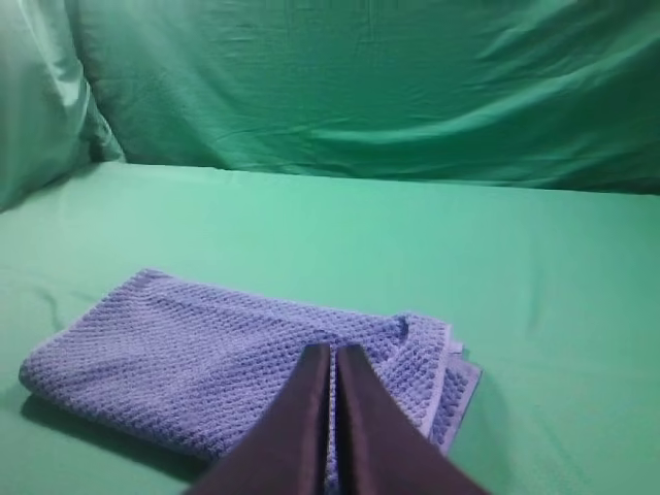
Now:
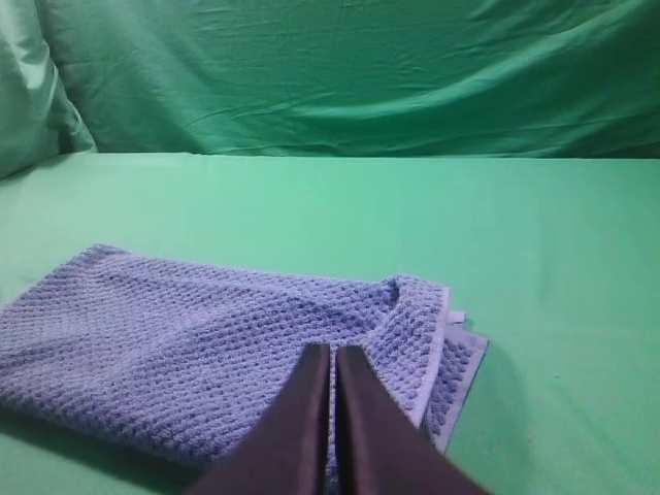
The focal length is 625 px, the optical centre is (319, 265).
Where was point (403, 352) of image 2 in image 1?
[411, 384]
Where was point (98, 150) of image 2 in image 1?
[126, 159]
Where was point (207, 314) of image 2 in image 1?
[246, 340]
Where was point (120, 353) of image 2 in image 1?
[174, 373]
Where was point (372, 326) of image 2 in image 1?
[385, 357]
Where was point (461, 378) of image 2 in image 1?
[458, 404]
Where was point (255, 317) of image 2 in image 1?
[287, 346]
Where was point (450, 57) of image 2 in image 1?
[457, 93]
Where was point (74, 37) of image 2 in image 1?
[107, 56]
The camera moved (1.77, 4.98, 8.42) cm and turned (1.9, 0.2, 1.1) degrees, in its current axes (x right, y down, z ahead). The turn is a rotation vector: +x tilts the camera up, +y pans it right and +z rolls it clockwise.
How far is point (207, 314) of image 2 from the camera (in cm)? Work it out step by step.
Match in image 1: (246, 340)
Lens distortion: small
Without the rotation = (246, 340) rotated by (-1.9, -0.2, -1.1) degrees = (245, 363)
Parallax in y = 363 - 314 = 49 px
Pixels from centre = 363 - 265 = 98 px
Depth = (focal length * move down - pixels from centre * move ahead) / parallax = (625 * 4.98 - 98 * 8.42) / 49 = (3112.5 - 825.16) / 49 = 2287.34 / 49 = 46.7 cm
